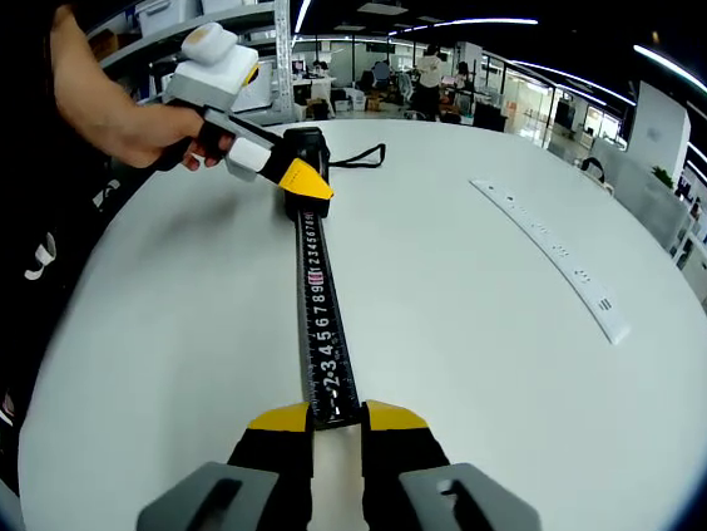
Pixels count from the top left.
(1) What's farther from the viewpoint: the dark blade near (317, 332) or the case near (305, 153)?
[a] the dark blade [b] the case
Solution: [b]
(2) The dark blade near (317, 332) to the white power strip near (552, 254), how far?
[a] 10.4 in [b] 6.1 in
Solution: [a]
(3) what is distance of the white power strip near (552, 254) to the camera
[a] 36.6 in [b] 18.4 in [c] 72.5 in [d] 9.3 in
Solution: [d]
(4) Next, the distance between pixel (138, 133) and pixel (484, 446).
[a] 13.0 in [b] 8.7 in
Solution: [a]
(5) Which is nearer in depth, pixel (226, 391) or pixel (243, 496)?
[a] pixel (226, 391) [b] pixel (243, 496)
Solution: [b]
(6) Find the depth of pixel (484, 446).
[a] 2.1 in [b] 4.3 in
Solution: [b]
(7) How far off is pixel (308, 148) from whoever took this picture?
[a] 54.5 in [b] 9.1 in [c] 16.5 in [d] 30.0 in
Solution: [b]
(8) How far is pixel (178, 423) from where the picture was taken?
[a] 2.1 in [b] 17.6 in [c] 4.3 in [d] 8.7 in
Solution: [c]
